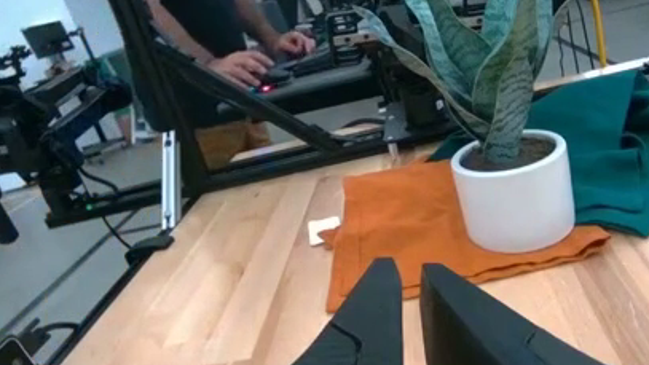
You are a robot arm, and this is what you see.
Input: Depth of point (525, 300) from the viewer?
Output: approximately 36.7 cm
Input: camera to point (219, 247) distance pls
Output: approximately 61.2 cm
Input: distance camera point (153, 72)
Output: approximately 75.1 cm
